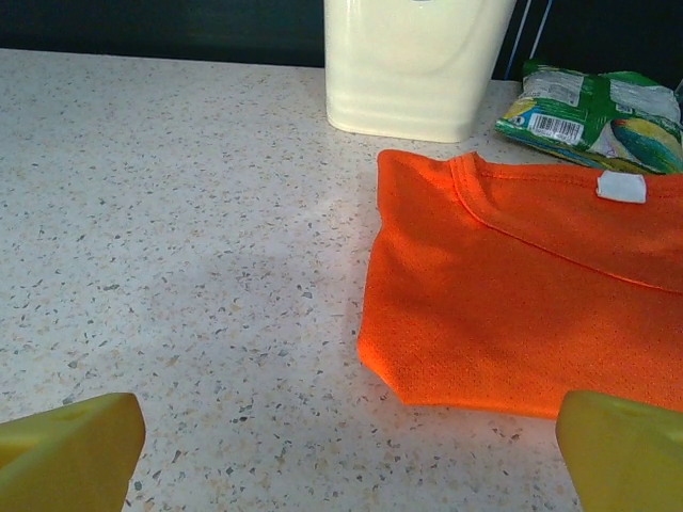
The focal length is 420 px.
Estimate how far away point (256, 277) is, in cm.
22.2
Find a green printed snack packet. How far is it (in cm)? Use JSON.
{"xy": [615, 122], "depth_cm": 30.1}
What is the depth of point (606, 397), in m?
0.084
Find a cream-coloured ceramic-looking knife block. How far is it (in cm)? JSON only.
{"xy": [409, 63], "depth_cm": 27.0}
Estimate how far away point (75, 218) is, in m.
0.248
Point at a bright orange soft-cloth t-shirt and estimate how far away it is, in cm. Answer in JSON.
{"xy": [520, 288], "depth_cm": 18.8}
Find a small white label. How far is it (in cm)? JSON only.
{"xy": [622, 187], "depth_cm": 22.5}
